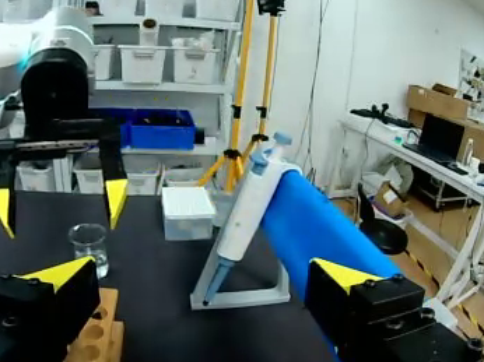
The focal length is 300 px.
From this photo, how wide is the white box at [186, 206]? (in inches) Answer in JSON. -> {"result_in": 4.2}
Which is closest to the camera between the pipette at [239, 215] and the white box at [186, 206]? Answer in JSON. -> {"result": "pipette"}
